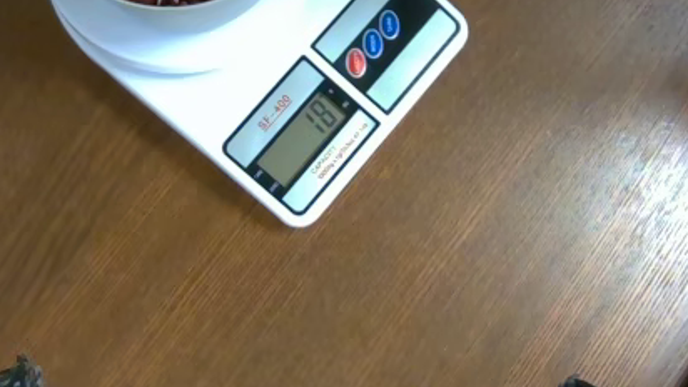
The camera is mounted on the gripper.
1. distance camera the surface at x=396, y=332
(A) 11.7 inches (B) 6.8 inches
(A) 11.7 inches
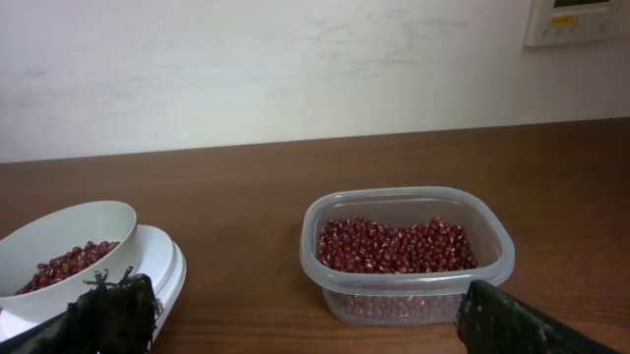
2. distance camera the surface at x=535, y=277
(A) 11.6 inches (B) 114.9 inches (C) 53.5 inches (D) 24.9 inches
(A) 11.6 inches
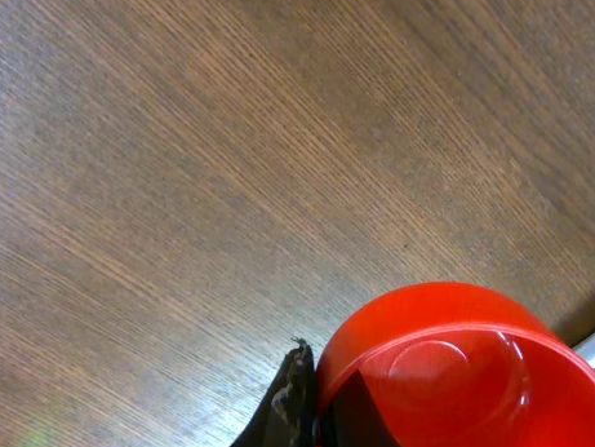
3. distance camera the surface at x=338, y=101
(A) 7.3 inches (B) 3.7 inches
(A) 7.3 inches
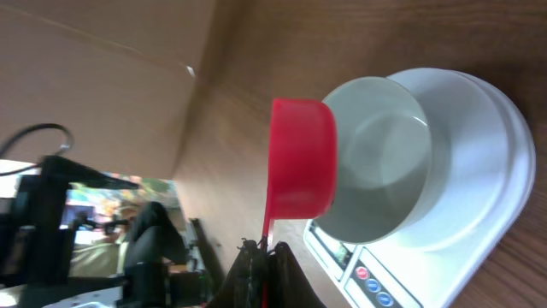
4. distance camera the surface at x=340, y=177
(A) 9.9 inches (B) 4.7 inches
(A) 9.9 inches
